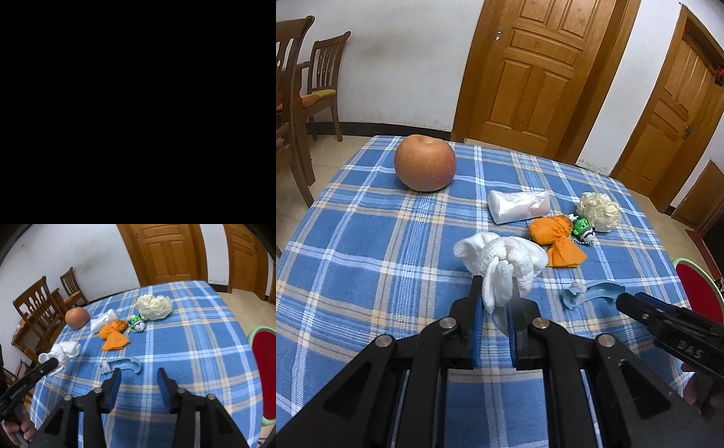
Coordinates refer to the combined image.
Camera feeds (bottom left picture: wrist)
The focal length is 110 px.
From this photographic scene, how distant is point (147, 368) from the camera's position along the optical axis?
0.486 feet

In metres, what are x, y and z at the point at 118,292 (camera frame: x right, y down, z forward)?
(-0.310, -0.822, 1.530)

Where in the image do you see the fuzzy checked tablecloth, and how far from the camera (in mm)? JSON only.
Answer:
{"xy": [189, 344], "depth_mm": 148}

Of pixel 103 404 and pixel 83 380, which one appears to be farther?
pixel 83 380

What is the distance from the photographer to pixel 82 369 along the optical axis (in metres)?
0.186

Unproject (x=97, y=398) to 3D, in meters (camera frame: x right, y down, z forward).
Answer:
(-0.032, 0.042, 0.070)

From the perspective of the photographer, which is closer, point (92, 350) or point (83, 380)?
point (83, 380)

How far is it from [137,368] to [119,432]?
0.096m

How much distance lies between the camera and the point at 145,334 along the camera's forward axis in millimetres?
190

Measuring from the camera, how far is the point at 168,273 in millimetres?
1301

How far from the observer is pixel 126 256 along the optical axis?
3.373ft

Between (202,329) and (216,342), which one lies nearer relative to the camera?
(216,342)

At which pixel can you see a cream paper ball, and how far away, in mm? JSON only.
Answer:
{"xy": [154, 307], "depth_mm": 177}

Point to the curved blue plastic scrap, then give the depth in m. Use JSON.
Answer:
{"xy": [125, 364], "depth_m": 0.159}

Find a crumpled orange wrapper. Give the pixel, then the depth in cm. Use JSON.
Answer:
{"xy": [114, 334], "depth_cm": 19.0}

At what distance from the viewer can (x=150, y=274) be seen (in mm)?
1395

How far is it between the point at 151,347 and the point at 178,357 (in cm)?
4.7

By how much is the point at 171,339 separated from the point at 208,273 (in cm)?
148.0

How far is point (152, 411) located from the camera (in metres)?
0.109

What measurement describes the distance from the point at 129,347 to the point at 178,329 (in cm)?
8.9
